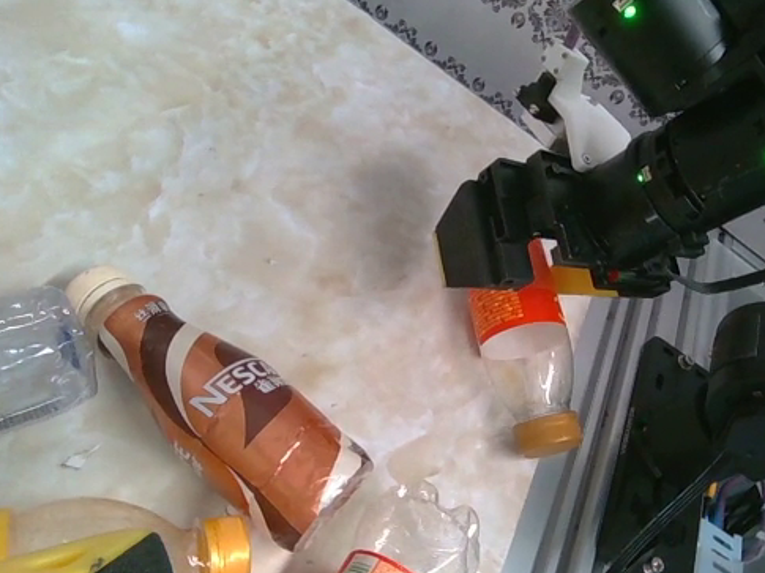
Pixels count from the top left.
Input: Judging by the image, how wide do you think the brown-labelled bottle at (250, 433) is (m)?
Output: Roughly 0.050 m.
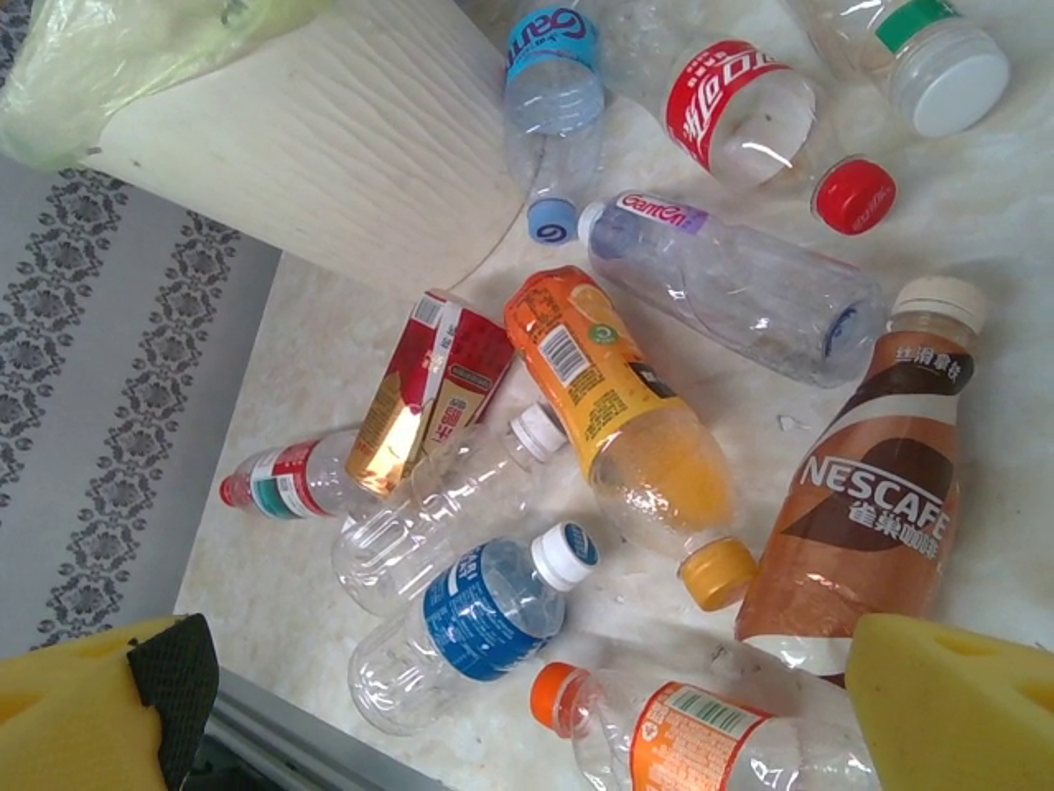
Input: Judging by the image, how wide do you think the orange-labelled juice bottle at (652, 462) is (m)?
Output: Roughly 0.057 m.
